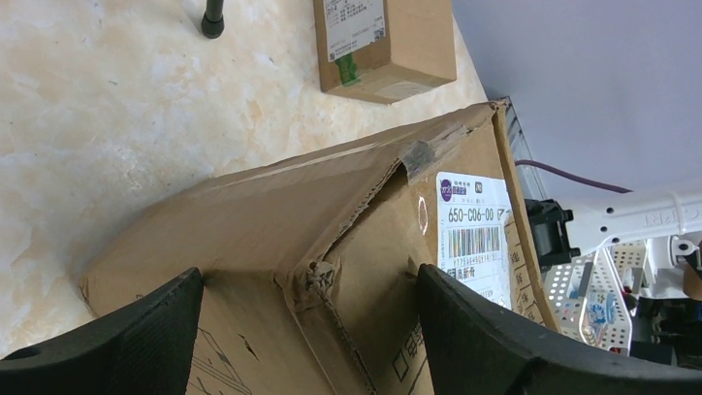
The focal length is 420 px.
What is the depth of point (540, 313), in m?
0.223
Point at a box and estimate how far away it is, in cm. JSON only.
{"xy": [385, 47], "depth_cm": 38.4}
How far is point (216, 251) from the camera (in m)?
0.154
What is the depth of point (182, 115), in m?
0.346
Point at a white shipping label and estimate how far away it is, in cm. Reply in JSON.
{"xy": [342, 7], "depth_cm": 41.9}
